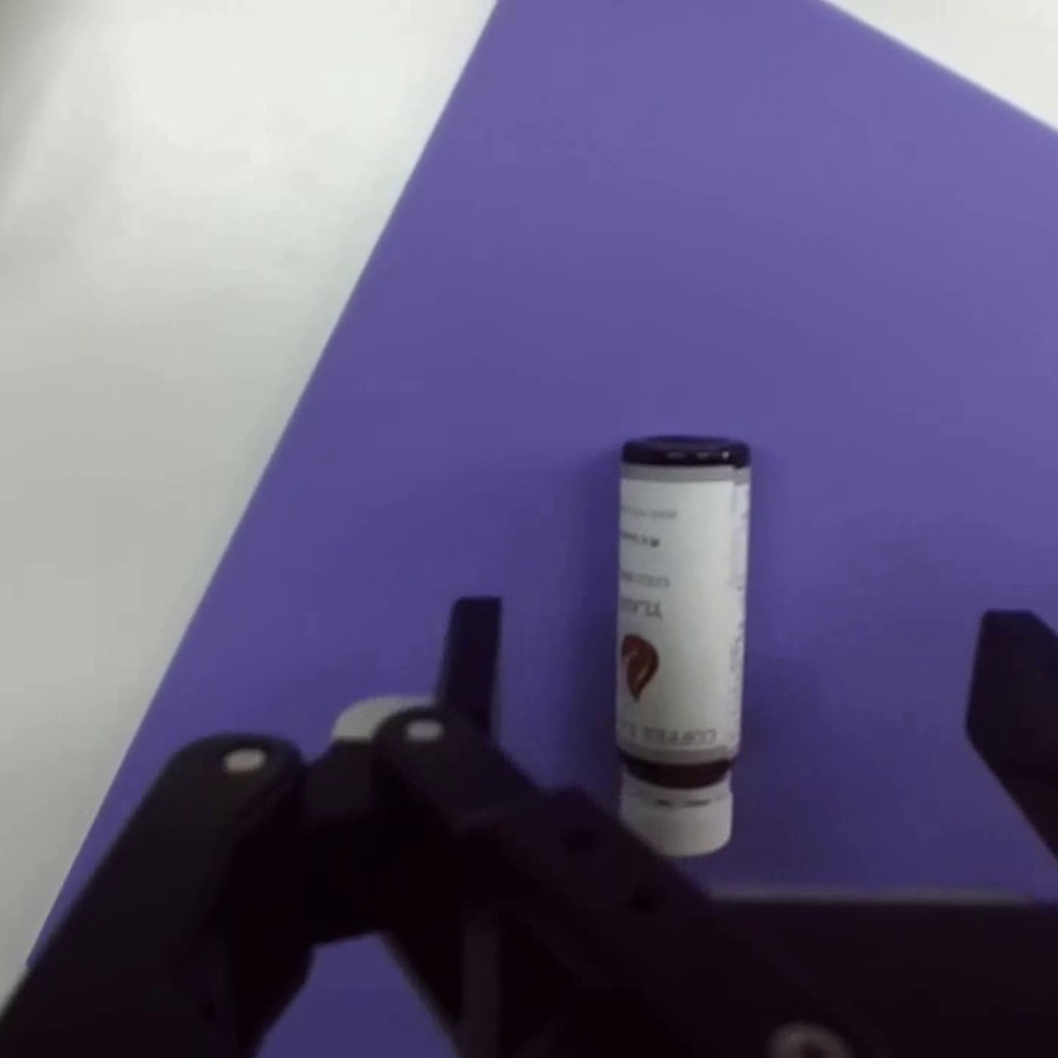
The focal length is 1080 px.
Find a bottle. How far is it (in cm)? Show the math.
Pixel: (681, 610)
Endpoints: (617, 646), (743, 649)
Size in pixels = sqrt((743 - 617)^2 + (649 - 646)^2) = 126 px
Actual size: about 2.4 cm
Depth = focal length * actual size / size in pixels = 1080 * 2.4 / 126 = 20.6 cm
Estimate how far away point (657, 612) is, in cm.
19.7
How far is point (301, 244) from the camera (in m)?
0.212
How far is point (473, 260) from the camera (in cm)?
20.9
